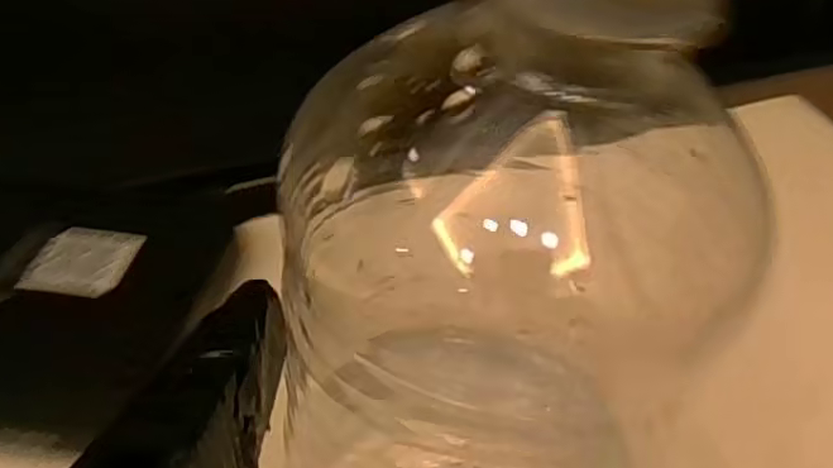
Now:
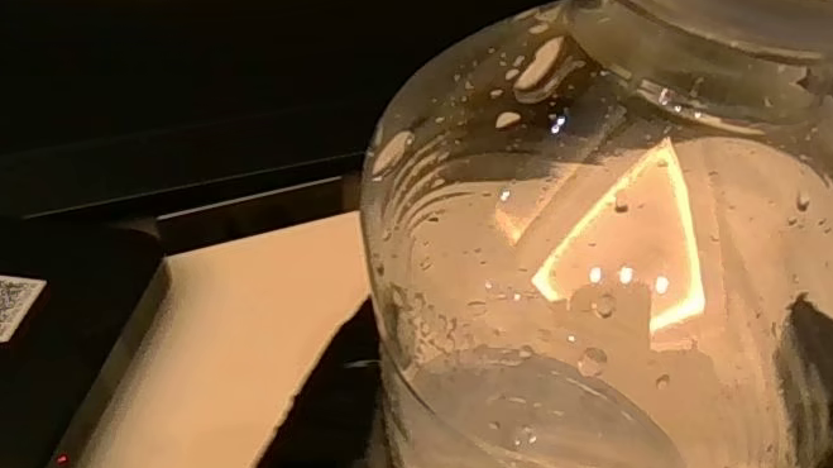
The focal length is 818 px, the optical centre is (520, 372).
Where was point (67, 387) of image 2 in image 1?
[158, 334]
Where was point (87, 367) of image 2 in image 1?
[174, 317]
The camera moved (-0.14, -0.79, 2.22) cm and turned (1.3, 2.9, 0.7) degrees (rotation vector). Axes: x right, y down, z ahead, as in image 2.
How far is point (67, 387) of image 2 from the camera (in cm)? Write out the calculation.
Match in image 1: (158, 334)
Lens distortion: small
Without the rotation = (158, 334) rotated by (-1.3, -2.9, -0.7) degrees = (107, 357)
Shift in x = 107 - 67 = 40 px
Pixels from centre = 107 - 520 = -413 px
Depth = (focal length × move right - pixels from centre × move ahead) / shift = (818 × (-0.14) - (-413) × 2.22) / 40 = (-114.52 - (-916.86)) / 40 = 802.34 / 40 = 20.1 cm
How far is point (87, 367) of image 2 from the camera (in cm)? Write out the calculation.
Match in image 1: (174, 317)
Lens distortion: small
Without the rotation = (174, 317) rotated by (-1.3, -2.9, -0.7) degrees = (124, 339)
Shift in x = 124 - 87 = 37 px
Pixels from centre = 124 - 520 = -396 px
Depth = (focal length × move right - pixels from centre × move ahead) / shift = (818 × (-0.14) - (-396) × 2.22) / 37 = (-114.52 - (-879.12)) / 37 = 764.6 / 37 = 20.7 cm
